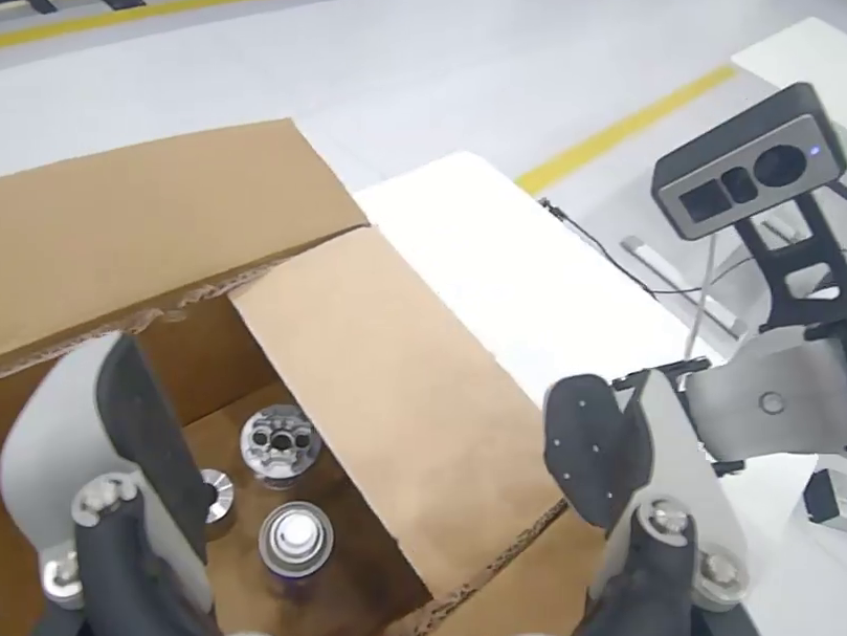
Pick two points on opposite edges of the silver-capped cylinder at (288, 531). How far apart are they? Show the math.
Actual size ≈ 4.4 cm
Opposite edges: (271, 511), (321, 569)
Size in pixels = sqrt((321 - 271)^2 + (569 - 511)^2) = 77 px
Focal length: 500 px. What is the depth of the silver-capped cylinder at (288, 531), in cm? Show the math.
Distance = focal length * actual size / size in pixels = 500 * 4.4 / 77 = 28.6 cm
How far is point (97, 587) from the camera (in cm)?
6.4
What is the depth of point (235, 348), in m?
0.390
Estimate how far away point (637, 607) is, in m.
0.067
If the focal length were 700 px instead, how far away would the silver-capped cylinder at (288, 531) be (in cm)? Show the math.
Distance = focal length * actual size / size in pixels = 700 * 4.4 / 77 = 40.0 cm
